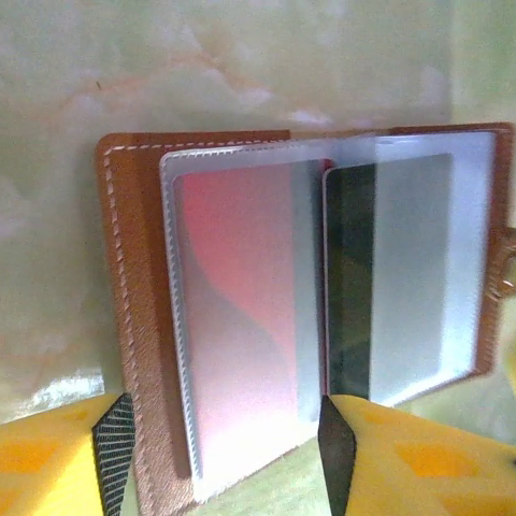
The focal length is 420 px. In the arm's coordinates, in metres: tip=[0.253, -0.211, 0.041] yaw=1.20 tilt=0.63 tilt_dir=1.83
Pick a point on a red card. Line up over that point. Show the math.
Red card: pixel (242, 323)
Going straight down, the gripper lands at: (190, 361)
Gap right in the image ≈ 0.015 m
Gap up in the image ≈ 0.008 m
Image right, in the arm's axes = (cos(yaw), sin(yaw)) = (cos(1.20), sin(1.20)) = (0.362, 0.932)
Image up, in the arm's axes = (-sin(yaw), cos(yaw)) = (-0.932, 0.362)
Move = gap right × image right + gap up × image up = 0.015 × (0.362, 0.932) + 0.008 × (-0.932, 0.362) = (-0.002, 0.017) m
Goal = tip + move = (0.253, -0.211) + (-0.002, 0.017) = (0.251, -0.194) m
Length of the move = √((-0.002)² + 0.017²) = 0.017 m
Lined up before moving (within 0.02 m)? 0.017 < 0.02, so yes
